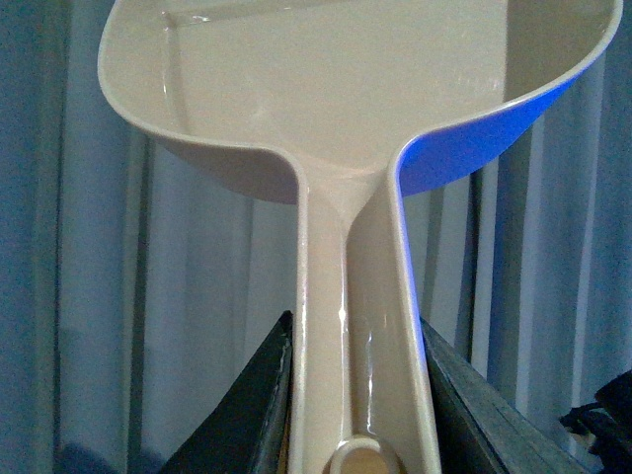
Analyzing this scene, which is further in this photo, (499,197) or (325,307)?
(499,197)

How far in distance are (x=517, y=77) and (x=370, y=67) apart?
6.7cm

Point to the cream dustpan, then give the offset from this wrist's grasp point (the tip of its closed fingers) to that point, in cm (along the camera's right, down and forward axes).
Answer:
(346,90), offset (0.6, -9.6, 9.1)

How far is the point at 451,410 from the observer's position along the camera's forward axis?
0.070 m

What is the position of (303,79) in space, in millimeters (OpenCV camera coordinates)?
(-6, -83, 199)

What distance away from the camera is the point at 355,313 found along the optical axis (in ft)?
0.321

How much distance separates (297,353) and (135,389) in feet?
2.368

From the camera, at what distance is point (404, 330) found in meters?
0.080

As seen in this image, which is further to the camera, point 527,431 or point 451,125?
point 451,125

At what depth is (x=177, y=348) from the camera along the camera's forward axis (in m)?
0.687

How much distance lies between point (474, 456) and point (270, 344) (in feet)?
0.137

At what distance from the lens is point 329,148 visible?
7.24 inches

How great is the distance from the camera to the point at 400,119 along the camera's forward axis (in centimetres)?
18.2

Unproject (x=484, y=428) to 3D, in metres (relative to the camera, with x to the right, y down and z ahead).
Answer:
(0.027, 0.030, 0.063)

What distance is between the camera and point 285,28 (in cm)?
21.0

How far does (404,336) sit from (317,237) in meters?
0.033

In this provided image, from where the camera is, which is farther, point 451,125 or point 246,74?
point 246,74

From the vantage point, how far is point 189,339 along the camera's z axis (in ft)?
2.289
